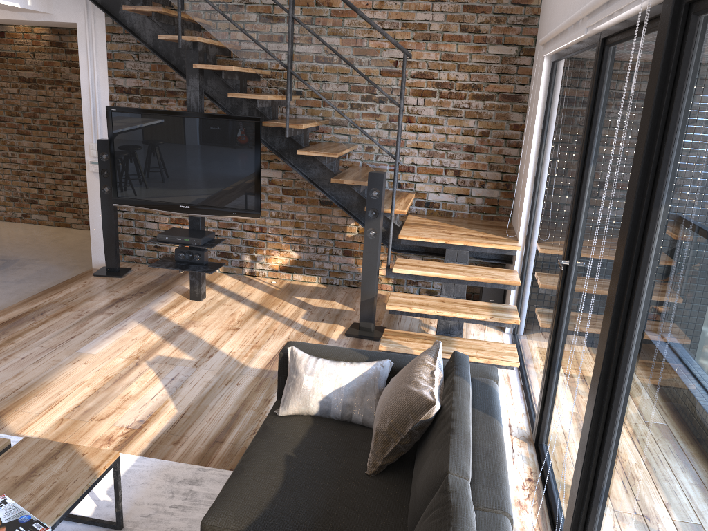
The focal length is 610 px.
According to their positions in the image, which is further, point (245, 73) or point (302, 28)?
point (245, 73)

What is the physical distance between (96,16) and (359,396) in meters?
4.53

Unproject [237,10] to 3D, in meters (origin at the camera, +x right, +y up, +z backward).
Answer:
(-0.80, 1.82, -4.20)

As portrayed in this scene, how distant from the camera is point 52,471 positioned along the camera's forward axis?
2.22m

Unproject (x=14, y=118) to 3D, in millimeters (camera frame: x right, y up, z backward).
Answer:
(-4251, 1956, -7669)

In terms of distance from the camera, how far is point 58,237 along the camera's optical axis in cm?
749

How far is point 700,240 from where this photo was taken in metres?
1.47

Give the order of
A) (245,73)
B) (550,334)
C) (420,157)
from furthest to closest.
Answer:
(420,157), (245,73), (550,334)

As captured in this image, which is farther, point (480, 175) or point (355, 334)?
point (480, 175)

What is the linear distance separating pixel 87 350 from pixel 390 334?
200 centimetres

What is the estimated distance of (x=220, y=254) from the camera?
227 inches

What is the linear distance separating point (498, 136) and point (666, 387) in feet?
12.4

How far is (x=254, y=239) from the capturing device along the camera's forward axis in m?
5.68

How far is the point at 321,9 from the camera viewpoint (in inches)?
162

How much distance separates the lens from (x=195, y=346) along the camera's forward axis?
418cm

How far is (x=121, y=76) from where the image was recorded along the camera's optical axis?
5470 mm

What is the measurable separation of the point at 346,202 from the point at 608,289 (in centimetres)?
295

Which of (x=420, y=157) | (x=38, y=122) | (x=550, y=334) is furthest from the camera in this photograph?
(x=38, y=122)

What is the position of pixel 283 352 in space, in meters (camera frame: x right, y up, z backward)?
(-0.32, -0.35, -2.80)

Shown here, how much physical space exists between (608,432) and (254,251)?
4172mm

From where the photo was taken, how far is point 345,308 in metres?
5.11

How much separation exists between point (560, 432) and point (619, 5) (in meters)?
1.79

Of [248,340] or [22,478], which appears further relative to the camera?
[248,340]
